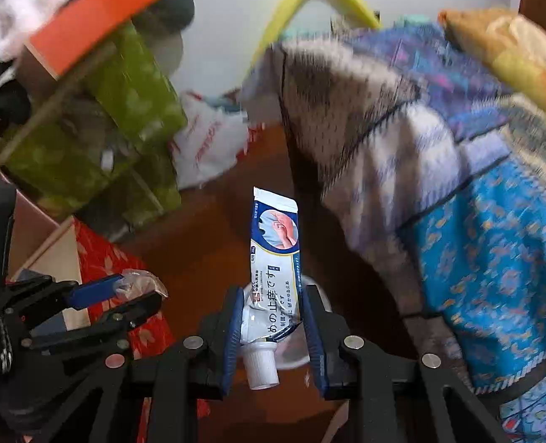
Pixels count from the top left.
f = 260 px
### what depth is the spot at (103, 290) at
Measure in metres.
approximately 0.164 metres

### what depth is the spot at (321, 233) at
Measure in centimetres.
approximately 74.2 centimetres

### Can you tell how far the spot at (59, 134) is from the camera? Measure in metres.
approximately 0.369 metres

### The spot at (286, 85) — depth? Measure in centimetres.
approximately 40.5 centimetres

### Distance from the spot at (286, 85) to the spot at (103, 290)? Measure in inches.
approximately 16.1 inches

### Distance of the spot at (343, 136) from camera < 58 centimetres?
yes

